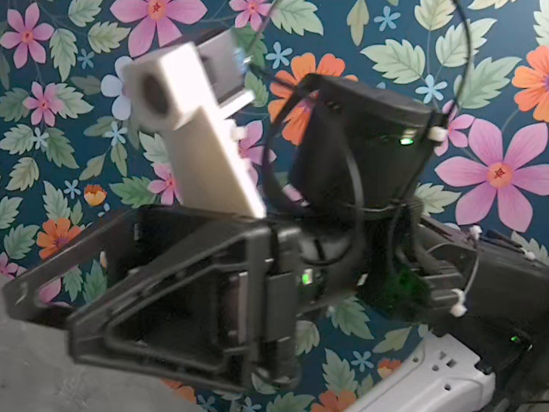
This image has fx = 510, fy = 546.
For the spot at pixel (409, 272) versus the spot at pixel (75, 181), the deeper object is the spot at pixel (75, 181).
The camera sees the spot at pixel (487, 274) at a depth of 43 centimetres.
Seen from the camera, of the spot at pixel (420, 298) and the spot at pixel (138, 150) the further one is the spot at pixel (138, 150).
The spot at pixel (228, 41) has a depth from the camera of 23 centimetres.
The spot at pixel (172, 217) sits 25 centimetres from the camera.
